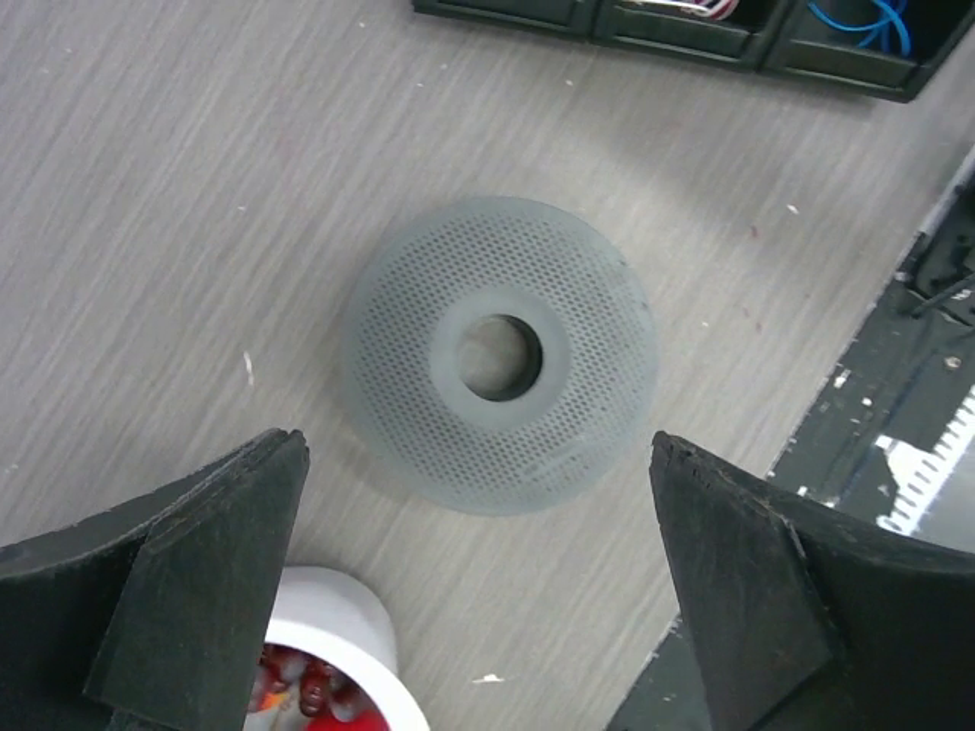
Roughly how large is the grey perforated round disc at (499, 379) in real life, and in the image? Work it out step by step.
Physical span ≈ 19.6 cm
Endpoints: (499, 198), (499, 513)
Span in pixels = 513 - 198 = 315 px
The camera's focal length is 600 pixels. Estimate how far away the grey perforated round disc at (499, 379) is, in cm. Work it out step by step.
Distance from the camera = focal length · physical span / span in pixels = 600 · 19.6 / 315 = 37.3 cm
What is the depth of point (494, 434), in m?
0.376
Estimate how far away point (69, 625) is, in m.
0.065
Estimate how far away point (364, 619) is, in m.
0.372
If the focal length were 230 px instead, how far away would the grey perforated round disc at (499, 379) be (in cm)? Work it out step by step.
Distance from the camera = focal length · physical span / span in pixels = 230 · 19.6 / 315 = 14.3 cm
